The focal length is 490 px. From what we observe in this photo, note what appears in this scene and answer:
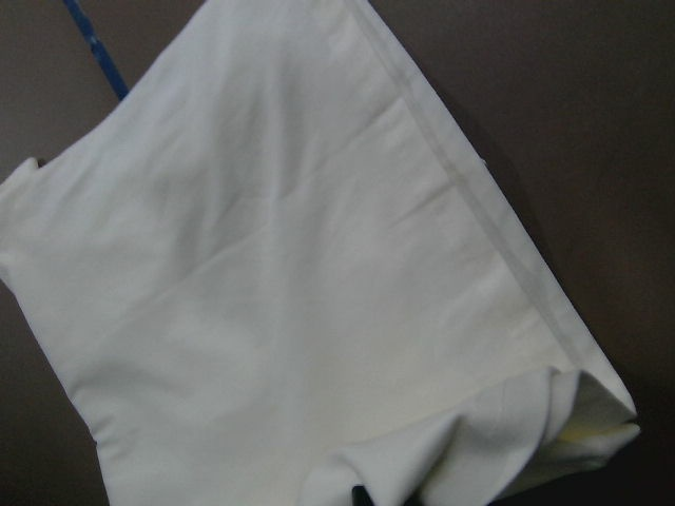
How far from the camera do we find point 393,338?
0.267 metres

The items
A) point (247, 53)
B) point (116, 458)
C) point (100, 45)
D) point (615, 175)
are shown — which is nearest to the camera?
point (615, 175)

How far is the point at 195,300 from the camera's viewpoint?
1.014 ft

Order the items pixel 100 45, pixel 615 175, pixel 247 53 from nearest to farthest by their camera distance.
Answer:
1. pixel 615 175
2. pixel 247 53
3. pixel 100 45

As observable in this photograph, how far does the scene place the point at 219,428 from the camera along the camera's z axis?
1.012 feet

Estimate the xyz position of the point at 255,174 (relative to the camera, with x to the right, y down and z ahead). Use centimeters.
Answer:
(-4.9, -4.5, 28.7)

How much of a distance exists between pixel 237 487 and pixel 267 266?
0.457 ft

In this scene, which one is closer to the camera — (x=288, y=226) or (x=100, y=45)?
(x=288, y=226)

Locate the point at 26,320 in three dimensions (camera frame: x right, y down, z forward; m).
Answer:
(-0.232, 0.052, 0.362)

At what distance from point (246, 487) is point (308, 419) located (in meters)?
0.063

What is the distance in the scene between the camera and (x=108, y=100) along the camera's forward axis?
1.045 feet

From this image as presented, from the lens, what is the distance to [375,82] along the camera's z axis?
0.259m

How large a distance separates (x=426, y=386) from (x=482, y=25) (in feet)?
0.612

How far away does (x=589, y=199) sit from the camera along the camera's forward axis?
233 mm

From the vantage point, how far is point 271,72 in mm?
276

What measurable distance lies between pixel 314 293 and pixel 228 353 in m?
0.071

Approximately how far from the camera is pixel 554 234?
239 mm

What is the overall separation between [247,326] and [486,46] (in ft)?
0.669

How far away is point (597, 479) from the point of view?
0.242 meters

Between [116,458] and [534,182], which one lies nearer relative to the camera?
[534,182]

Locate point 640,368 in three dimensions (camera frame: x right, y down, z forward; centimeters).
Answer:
(14.4, 5.6, 23.2)

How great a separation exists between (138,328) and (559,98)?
286 mm

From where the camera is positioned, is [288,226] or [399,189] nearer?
[399,189]
